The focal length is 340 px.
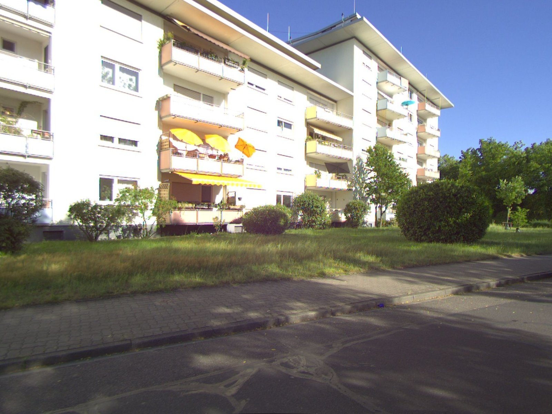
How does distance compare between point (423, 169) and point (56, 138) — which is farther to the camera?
point (423, 169)

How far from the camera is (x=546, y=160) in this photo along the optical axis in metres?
41.5

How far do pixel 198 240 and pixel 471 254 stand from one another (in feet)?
30.0

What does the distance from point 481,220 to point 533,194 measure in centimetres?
4400

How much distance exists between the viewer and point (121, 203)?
17.0 metres

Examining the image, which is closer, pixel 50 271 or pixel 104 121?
pixel 50 271

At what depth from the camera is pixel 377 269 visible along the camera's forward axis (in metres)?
8.53

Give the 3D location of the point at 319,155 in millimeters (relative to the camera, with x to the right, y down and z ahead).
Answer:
(3925, -4468, 30458)

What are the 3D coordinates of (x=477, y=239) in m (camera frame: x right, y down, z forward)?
(8.68, 1.37, 14.71)

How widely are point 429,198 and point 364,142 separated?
20.6 metres

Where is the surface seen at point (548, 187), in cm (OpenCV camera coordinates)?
(3527, -247, 4440)

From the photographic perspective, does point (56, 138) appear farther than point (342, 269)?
Yes

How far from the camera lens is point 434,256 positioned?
1061 cm

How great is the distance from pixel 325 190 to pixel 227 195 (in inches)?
502

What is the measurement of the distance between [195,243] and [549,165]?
154 feet

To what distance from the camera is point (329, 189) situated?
3286 cm

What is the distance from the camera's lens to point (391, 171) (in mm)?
29529

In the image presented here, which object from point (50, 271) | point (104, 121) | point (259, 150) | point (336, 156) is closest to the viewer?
point (50, 271)

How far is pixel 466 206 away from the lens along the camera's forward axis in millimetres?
14216

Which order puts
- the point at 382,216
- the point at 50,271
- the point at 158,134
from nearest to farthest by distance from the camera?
the point at 50,271 < the point at 158,134 < the point at 382,216

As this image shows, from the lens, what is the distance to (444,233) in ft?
47.0

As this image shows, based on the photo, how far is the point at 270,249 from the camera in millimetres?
9085

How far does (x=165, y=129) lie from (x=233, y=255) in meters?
13.0
